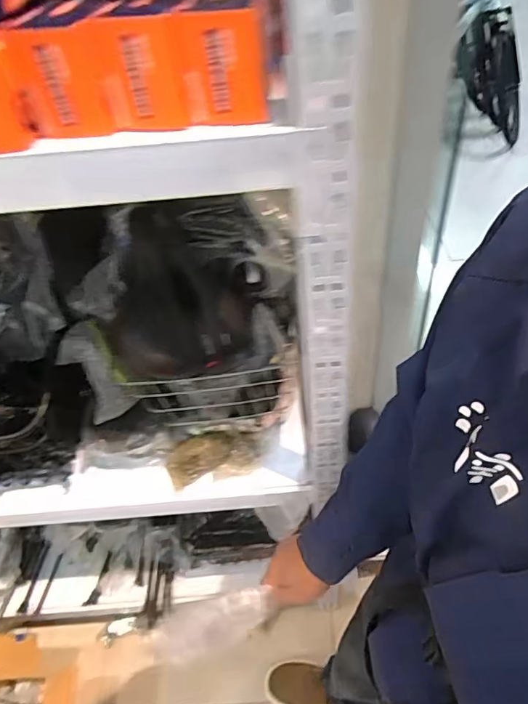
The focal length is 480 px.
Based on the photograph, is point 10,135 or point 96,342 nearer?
point 10,135

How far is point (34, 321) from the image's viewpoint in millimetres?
741

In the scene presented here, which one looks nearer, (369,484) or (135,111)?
(135,111)

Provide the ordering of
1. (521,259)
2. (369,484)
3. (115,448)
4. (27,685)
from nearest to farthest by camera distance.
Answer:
(521,259), (369,484), (115,448), (27,685)

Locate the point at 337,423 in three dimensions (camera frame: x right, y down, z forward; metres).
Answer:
(0.102, 0.097, 0.658)

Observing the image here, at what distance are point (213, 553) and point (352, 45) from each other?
1.024 meters

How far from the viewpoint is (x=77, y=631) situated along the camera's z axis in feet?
4.351

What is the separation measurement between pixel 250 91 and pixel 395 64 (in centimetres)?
46.3

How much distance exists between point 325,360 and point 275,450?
32.0 cm

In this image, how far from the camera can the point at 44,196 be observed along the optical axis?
1.321 ft

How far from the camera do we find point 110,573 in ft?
4.027

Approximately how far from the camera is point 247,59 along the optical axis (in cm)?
34.1

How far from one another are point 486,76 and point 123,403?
8.450ft

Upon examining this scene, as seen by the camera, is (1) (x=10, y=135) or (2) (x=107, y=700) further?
(2) (x=107, y=700)

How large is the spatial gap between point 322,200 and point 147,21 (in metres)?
0.179

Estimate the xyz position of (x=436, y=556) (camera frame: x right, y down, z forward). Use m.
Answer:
(0.127, 0.148, 0.352)

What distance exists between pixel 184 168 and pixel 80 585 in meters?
1.173

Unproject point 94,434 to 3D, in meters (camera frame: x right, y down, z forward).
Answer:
(-0.281, 0.135, 0.835)

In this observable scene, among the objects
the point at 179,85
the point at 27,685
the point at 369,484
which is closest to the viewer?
the point at 179,85

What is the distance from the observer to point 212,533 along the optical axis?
43.83 inches

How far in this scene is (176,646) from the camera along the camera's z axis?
62.6 centimetres

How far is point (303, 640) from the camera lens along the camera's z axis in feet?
4.134

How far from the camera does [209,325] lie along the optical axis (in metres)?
0.674
